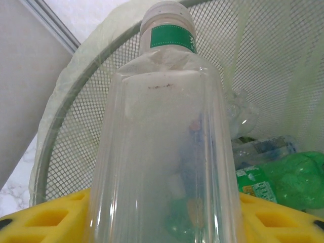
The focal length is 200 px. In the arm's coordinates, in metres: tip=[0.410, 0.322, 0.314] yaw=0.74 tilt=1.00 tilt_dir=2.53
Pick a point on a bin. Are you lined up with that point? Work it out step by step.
Bin: at (76, 121)
Where the gripper would land if lowered vertically: (163, 199)
Error right in the picture ≈ -0.090 m
Error up in the picture ≈ 0.074 m
Picture right, in the arm's axes = (cos(yaw), sin(yaw)) = (cos(0.74), sin(0.74)) = (0.738, 0.674)
Picture up, in the arm's axes = (-sin(yaw), cos(yaw)) = (-0.674, 0.738)
Move = error right × picture right + error up × picture up = -0.090 × (0.738, 0.674) + 0.074 × (-0.674, 0.738) = (-0.116, -0.006) m
Goal = tip + move = (0.410, 0.322) + (-0.116, -0.006) = (0.294, 0.316) m
Length of the move = √((-0.116)² + (-0.006)²) = 0.116 m
Lined up (within 0.02 m)? 0.116 ≥ 0.02, so no
